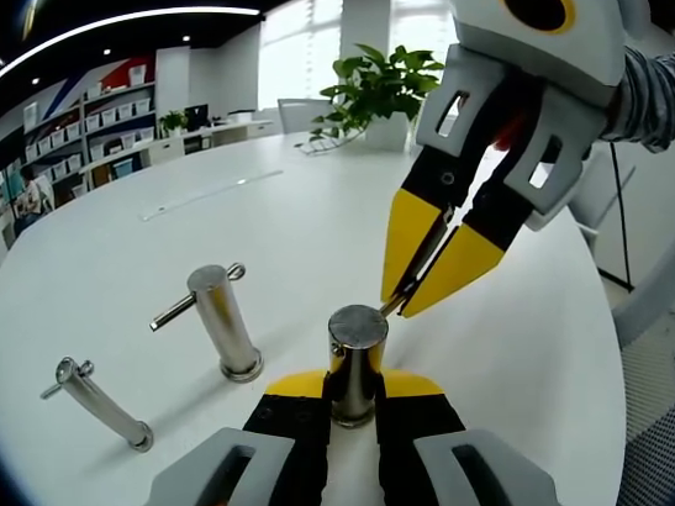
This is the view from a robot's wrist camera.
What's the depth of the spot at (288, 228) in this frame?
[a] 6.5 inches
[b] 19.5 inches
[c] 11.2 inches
[c] 11.2 inches
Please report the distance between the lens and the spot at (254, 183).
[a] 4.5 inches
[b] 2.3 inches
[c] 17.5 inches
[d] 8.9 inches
[c] 17.5 inches
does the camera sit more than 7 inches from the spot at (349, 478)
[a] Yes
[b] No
[b] No
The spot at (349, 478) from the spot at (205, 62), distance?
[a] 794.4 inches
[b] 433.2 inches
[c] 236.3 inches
[c] 236.3 inches
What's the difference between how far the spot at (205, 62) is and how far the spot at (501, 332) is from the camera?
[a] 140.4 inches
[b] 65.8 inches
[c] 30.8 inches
[a] 140.4 inches
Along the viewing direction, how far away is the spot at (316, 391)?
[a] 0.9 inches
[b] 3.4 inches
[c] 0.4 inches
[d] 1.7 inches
[b] 3.4 inches
